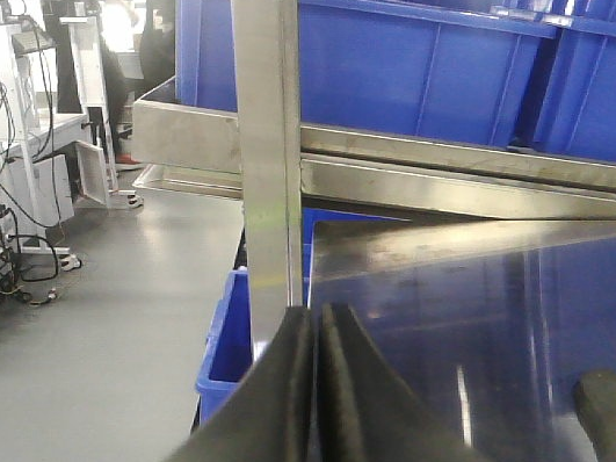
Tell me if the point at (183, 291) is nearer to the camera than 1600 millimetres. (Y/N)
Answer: N
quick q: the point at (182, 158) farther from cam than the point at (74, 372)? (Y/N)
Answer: N
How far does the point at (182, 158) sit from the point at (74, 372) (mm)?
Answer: About 1255 millimetres, straight-line.
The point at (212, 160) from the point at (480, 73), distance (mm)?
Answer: About 351 millimetres, straight-line.
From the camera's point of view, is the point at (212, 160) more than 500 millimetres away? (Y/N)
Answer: Y
